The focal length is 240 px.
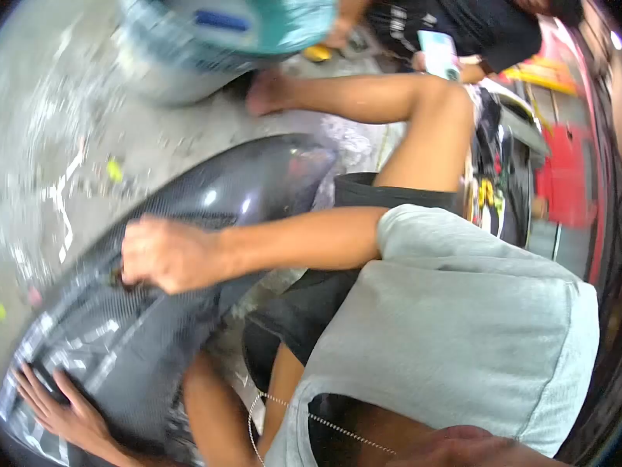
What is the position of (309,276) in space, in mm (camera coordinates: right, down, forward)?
(-2, 84, 460)

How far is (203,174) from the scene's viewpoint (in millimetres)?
333

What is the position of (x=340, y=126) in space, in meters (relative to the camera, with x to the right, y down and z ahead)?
(0.101, -0.365, 0.754)

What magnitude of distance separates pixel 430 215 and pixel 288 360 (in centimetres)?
29.0

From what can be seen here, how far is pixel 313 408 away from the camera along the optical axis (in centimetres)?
18.7

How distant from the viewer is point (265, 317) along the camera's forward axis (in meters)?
0.404

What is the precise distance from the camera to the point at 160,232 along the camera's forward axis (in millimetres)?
209

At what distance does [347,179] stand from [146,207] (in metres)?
0.376

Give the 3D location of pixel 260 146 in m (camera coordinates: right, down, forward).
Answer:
(-0.098, -0.169, 0.437)

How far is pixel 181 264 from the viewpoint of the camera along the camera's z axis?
215mm

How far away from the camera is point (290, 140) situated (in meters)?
0.503

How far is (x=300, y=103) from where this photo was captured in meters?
0.476

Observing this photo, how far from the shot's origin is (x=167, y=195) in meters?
0.292

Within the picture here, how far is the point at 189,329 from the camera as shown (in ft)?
0.902
